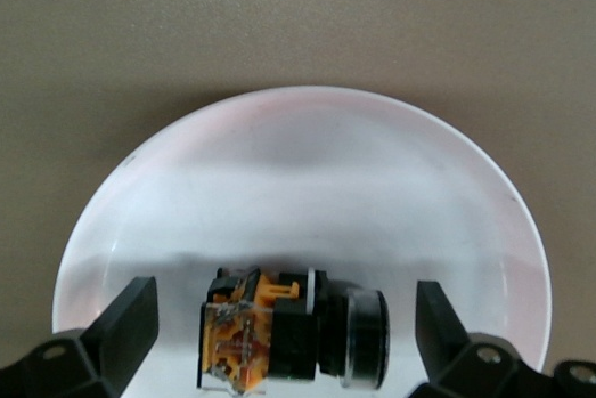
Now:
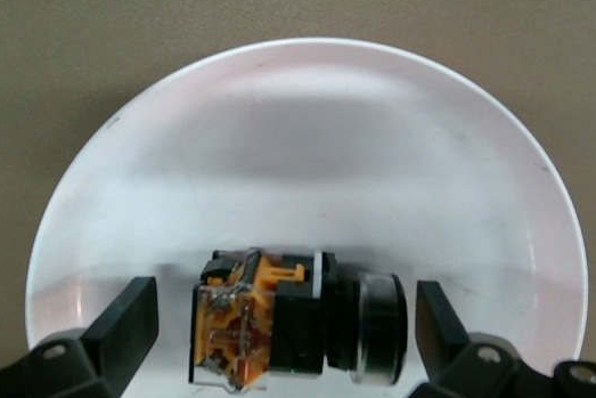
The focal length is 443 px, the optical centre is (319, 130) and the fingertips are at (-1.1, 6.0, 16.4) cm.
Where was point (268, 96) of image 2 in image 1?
[267, 132]
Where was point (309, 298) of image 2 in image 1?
[303, 313]
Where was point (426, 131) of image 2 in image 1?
[410, 162]
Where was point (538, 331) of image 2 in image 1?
[509, 320]
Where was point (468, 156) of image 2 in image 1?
[447, 184]
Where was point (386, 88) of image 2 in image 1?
[374, 125]
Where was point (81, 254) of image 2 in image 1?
[105, 254]
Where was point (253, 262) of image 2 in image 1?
[254, 280]
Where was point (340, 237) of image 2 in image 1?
[331, 255]
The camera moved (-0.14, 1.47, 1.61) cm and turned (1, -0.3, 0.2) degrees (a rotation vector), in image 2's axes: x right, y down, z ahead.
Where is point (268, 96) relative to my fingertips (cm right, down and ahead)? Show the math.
Match in image 1: (267, 132)
Lens distortion: small
With the camera's turn undone = (267, 132) rotated by (-1, 0.3, -0.2) degrees = (269, 140)
Parallax in y = 140 − 96 = 44 px
Pixels from centre = 140 − 130 = 10 px
Depth = (focal length × move down − pixels from centre × move ahead) / parallax = (443 × 1.47 − 10 × 1.61) / 44 = (651.21 − 16.1) / 44 = 635.11 / 44 = 14.4 cm
Right of the camera = (x − centre x) × depth / focal length = (268 − 319) × 14.4 / 443 = -1.7 cm
Down from the camera = (y − centre y) × depth / focal length = (96 − 130) × 14.4 / 443 = -1.1 cm
Offset = (right, down, depth) − fingertips = (-1.7, -1.1, 14.4) − (-1.1, 6.0, 16.4) = (-0.6, -7.1, -2.0) cm
Between the fingers? no
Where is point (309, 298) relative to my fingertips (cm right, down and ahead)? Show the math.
Match in image 1: (303, 313)
Lens distortion: small
With the camera's turn undone = (303, 313) rotated by (-1, 0.3, -0.2) degrees = (306, 322)
Parallax in y = 322 − 298 = 24 px
Pixels from centre = 322 − 130 = 192 px
Depth = (focal length × move down − pixels from centre × move ahead) / parallax = (443 × 1.47 − 192 × 1.61) / 24 = (651.21 − 309.12) / 24 = 342.09 / 24 = 14.3 cm
Right of the camera = (x − centre x) × depth / focal length = (309 − 319) × 14.3 / 443 = -0.3 cm
Down from the camera = (y − centre y) × depth / focal length = (298 − 130) × 14.3 / 443 = 5.4 cm
Offset = (right, down, depth) − fingertips = (-0.3, 5.4, 14.3) − (-1.1, 6.0, 16.4) = (0.8, -0.6, -2.1) cm
Between the fingers? yes
